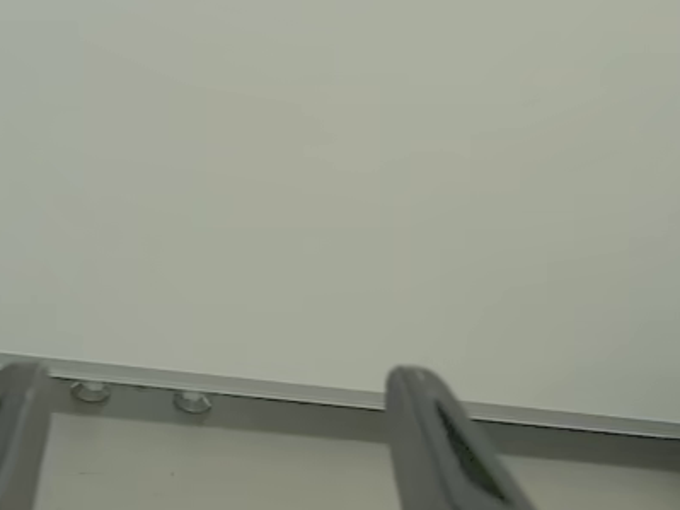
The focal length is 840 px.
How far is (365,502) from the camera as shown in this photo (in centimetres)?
77.1

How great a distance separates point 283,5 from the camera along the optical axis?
59.2 centimetres

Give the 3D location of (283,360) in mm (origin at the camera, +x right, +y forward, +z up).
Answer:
(-50, 750, -96)

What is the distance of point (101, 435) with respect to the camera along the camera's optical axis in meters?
0.753

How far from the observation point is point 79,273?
0.663 meters

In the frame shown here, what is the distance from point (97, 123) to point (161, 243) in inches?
4.39

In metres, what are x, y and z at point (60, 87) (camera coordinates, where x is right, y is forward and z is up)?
(-0.199, 0.585, 0.121)

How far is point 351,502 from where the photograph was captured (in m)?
0.767

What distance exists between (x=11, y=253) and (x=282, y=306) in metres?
0.233

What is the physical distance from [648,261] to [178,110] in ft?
1.399

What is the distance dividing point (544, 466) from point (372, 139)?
0.424 meters

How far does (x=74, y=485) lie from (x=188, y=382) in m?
0.138

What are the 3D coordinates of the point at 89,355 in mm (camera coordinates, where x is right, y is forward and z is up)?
(-220, 708, -88)

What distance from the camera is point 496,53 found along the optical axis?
644 millimetres

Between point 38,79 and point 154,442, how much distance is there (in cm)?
35.9

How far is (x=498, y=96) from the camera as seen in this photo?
0.661 metres

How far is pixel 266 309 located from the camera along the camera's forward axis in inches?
28.31

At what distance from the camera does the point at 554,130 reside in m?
0.684
